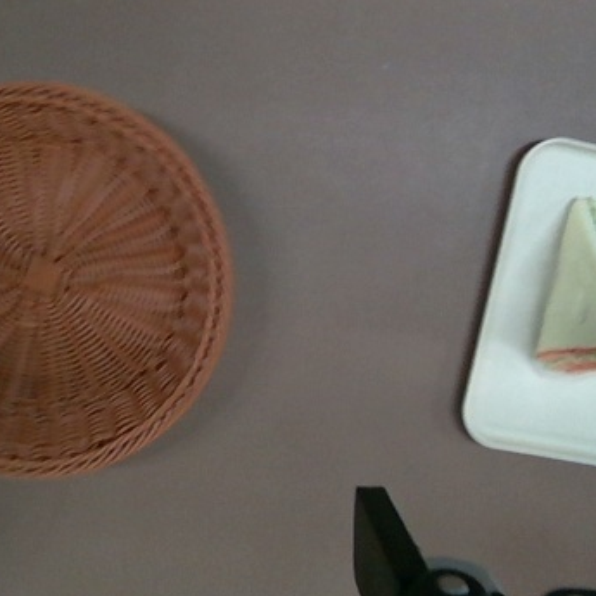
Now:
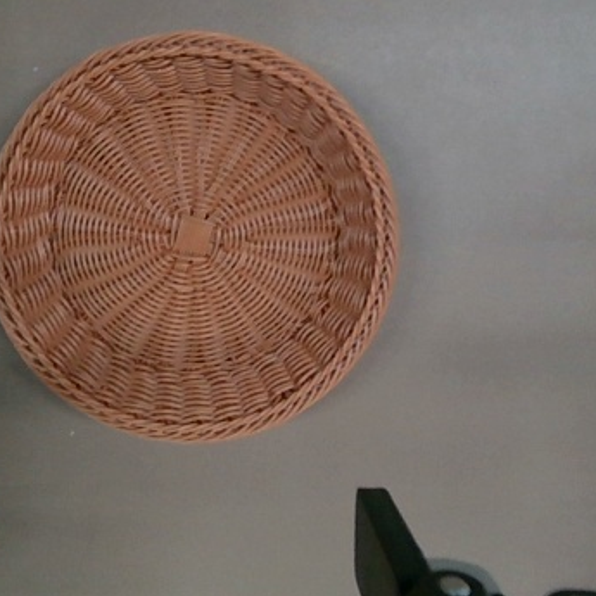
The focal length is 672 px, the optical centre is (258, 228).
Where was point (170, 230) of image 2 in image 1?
[20, 267]
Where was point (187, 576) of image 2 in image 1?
out of view
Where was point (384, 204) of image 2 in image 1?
[221, 274]
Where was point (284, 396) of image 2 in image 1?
[101, 444]
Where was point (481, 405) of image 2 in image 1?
[306, 483]
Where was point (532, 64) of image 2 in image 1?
[397, 163]
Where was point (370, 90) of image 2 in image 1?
[237, 163]
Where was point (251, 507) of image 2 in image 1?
[65, 548]
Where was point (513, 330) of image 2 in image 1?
[347, 415]
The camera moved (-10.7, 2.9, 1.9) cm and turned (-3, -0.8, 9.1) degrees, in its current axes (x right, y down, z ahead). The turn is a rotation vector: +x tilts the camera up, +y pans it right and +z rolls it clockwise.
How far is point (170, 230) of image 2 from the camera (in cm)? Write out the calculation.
Match in image 1: (20, 267)
Lens distortion: small
With the camera's turn undone = (20, 267) rotated by (3, 0.8, -9.1) degrees = (37, 268)
Shift in x = 37 − 170 = -133 px
Pixels from centre = 37 − 258 = -221 px
Depth = (focal length × move right − pixels from centre × move ahead) ÷ shift = (672 × (-10.7) − (-221) × 1.9) ÷ (-133) = (-7190.4 − (-419.9)) ÷ (-133) = -6770.5 ÷ (-133) = 50.9 cm
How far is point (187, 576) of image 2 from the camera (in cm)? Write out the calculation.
Match in image 1: out of view, so can't triangulate
Estimated depth ≈ 56.5 cm
